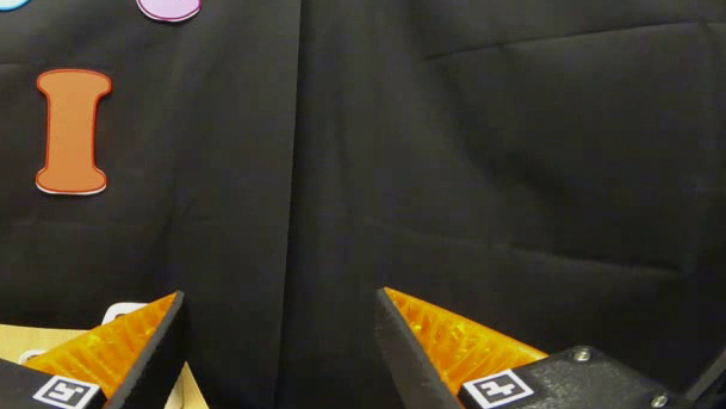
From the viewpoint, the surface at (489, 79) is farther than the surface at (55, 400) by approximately 49.2 cm.
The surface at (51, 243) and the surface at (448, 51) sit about 87.4 cm from each other.
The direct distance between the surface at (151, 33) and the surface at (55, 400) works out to 80.9 cm.
